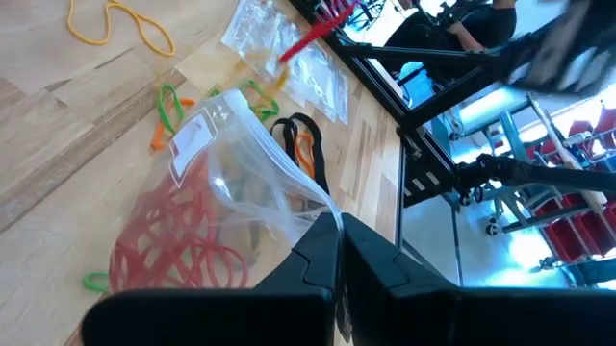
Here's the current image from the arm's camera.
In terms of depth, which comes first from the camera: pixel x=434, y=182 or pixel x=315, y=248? Pixel x=315, y=248
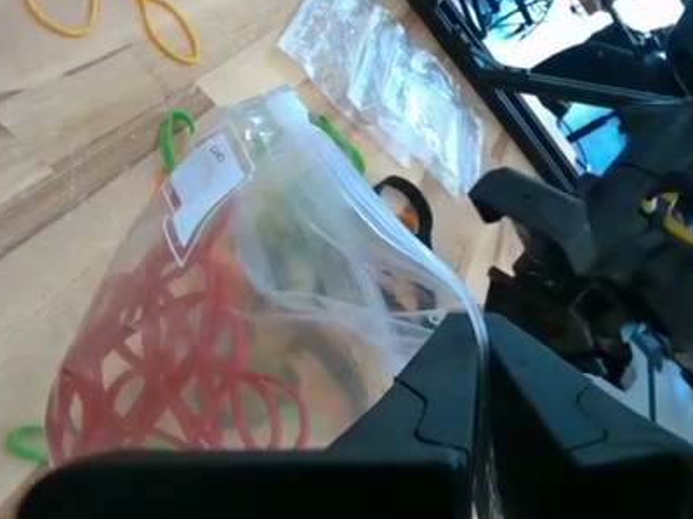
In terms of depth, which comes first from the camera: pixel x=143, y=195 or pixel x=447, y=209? Pixel x=143, y=195
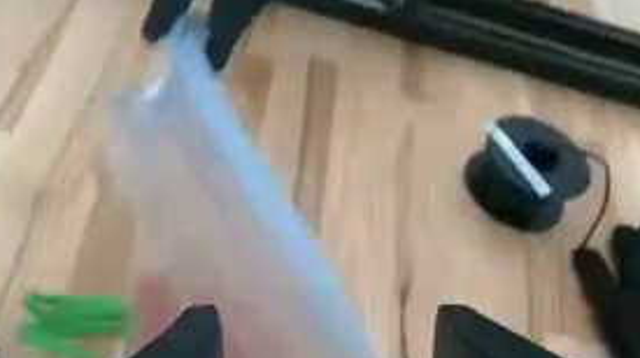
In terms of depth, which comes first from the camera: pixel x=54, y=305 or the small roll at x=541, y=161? Pixel x=54, y=305
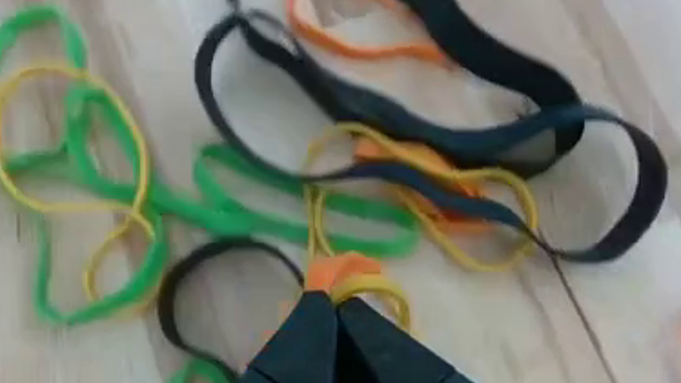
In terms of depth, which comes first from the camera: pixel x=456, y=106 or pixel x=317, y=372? Pixel x=317, y=372
